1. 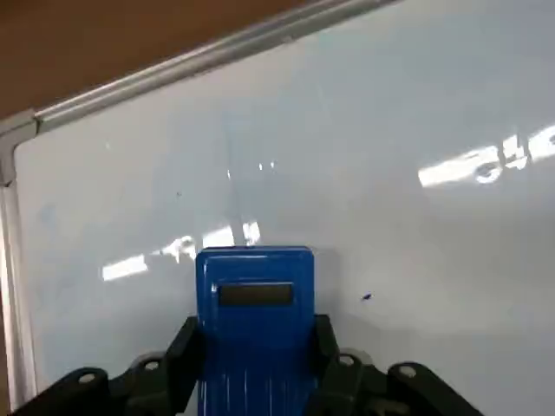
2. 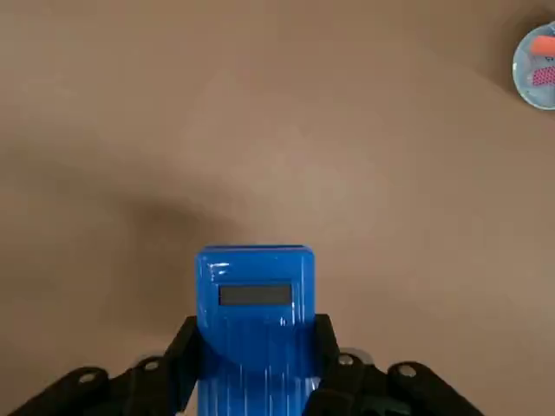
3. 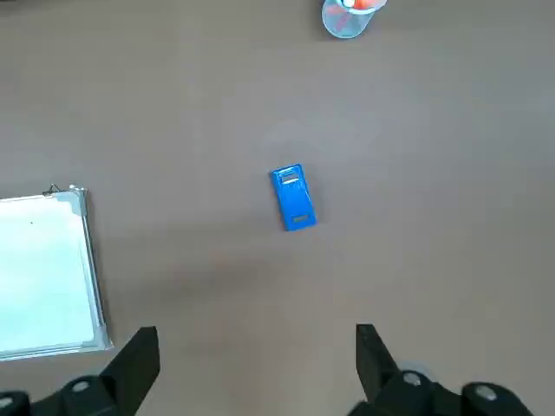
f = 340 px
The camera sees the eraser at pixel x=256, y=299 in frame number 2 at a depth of 14.0 cm.
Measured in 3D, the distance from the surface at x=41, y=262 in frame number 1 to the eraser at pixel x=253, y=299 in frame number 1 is 16.7 cm.
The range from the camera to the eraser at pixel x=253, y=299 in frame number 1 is 13.3 cm.
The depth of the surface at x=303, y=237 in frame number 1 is 17.5 cm.
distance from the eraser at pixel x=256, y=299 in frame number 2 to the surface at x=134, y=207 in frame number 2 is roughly 19.5 cm
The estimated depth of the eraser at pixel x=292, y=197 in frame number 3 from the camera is 56.8 cm.
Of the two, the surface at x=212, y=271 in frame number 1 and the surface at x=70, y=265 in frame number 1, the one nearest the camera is the surface at x=212, y=271 in frame number 1.
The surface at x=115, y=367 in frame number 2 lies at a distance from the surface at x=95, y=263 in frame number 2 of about 9.6 cm.
